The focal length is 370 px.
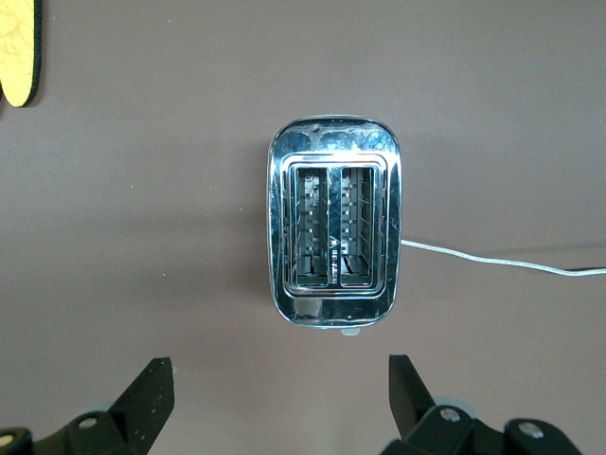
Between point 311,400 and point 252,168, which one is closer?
point 252,168

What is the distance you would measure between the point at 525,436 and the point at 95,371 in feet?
2.400

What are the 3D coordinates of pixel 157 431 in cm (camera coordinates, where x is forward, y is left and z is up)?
(14.5, 5.9, -8.1)

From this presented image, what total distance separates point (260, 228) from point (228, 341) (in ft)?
0.682

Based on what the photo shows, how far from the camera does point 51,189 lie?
23.58 inches

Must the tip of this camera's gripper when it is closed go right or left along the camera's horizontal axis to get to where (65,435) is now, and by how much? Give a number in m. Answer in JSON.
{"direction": "left", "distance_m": 0.058}

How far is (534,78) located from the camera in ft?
1.842

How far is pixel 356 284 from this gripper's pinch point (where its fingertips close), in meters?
0.287

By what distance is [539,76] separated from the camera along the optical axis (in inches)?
22.08

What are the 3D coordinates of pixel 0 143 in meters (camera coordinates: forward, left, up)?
(0.588, 0.493, 0.138)

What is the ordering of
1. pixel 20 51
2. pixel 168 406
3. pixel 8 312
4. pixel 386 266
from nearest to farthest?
pixel 168 406 < pixel 386 266 < pixel 20 51 < pixel 8 312

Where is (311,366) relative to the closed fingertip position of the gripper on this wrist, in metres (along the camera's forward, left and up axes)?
(0.478, -0.023, -0.181)

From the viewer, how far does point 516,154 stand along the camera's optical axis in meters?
0.580

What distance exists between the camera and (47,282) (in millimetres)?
623

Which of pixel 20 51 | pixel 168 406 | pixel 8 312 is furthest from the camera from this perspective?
pixel 8 312

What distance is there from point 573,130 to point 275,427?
70.8cm

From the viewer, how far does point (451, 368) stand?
0.638 meters

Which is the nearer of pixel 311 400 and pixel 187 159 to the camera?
pixel 187 159

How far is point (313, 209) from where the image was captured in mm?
507

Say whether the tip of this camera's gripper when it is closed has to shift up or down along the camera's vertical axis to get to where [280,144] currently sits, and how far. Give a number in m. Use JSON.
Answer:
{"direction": "up", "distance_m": 0.153}

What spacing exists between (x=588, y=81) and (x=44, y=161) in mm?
871

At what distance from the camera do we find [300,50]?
1.839ft

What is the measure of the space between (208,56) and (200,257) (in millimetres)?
320

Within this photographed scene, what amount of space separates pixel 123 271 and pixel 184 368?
20.0cm

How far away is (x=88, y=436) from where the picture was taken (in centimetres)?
9.9

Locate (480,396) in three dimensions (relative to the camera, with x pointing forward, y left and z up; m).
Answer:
(0.646, -0.312, -0.298)

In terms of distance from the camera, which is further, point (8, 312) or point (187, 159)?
point (8, 312)
